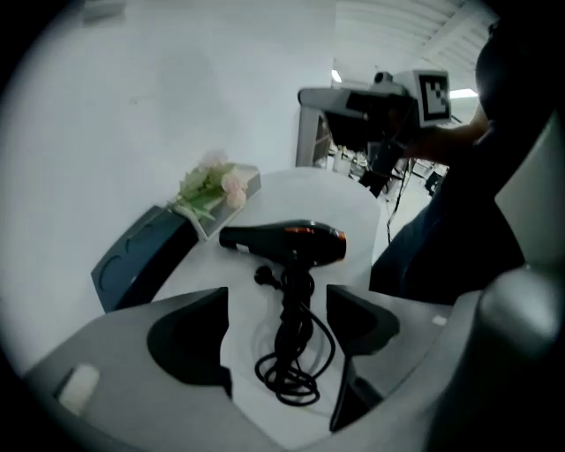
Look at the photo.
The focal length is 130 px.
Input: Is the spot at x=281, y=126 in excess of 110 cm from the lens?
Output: no
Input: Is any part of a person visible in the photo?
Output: Yes, on the right side.
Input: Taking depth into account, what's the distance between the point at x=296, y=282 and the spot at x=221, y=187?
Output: around 24.5 cm
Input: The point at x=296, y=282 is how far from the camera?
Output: around 20.1 cm
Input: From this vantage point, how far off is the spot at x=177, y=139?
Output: around 26.7 cm
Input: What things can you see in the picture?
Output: There is a hair dryer with a cord, some artificial-looking flowers, a dark box, a white table, gripper jaws, and a person holding a device with a black-and-white marker.
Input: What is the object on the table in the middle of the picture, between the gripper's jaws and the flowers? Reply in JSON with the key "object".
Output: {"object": "hair dryer"}
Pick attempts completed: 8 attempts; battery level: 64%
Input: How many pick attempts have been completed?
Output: 8 pick attempts have been completed.
